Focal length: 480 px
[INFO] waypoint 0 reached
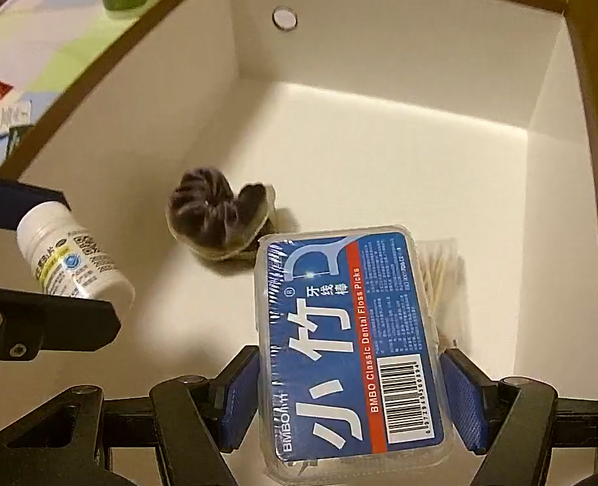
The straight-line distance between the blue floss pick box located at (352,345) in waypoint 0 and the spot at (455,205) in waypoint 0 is 20 centimeters.
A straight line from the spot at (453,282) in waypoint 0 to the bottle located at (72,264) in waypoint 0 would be 18 centimeters long.
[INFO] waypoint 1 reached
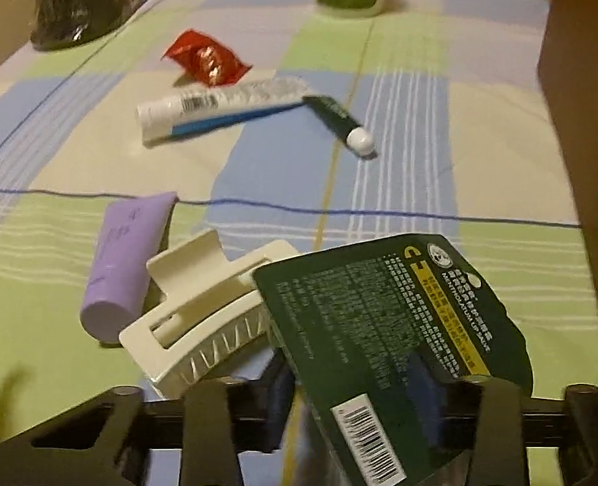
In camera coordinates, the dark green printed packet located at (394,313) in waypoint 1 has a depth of 14 centimeters.
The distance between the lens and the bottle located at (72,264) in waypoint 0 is 15 centimeters.
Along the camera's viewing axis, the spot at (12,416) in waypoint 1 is 19 centimeters out.
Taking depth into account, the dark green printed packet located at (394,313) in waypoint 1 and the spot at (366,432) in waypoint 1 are 4 centimeters apart.
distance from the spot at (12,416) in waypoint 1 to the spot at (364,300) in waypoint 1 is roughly 17 centimeters
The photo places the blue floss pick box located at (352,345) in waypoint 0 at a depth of 13 centimeters.
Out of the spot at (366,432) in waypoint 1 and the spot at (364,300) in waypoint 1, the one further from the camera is the spot at (364,300) in waypoint 1.
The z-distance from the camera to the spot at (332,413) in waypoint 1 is 12 centimeters.
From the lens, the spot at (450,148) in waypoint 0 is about 33 centimeters away.
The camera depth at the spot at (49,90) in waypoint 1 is 41 centimeters.
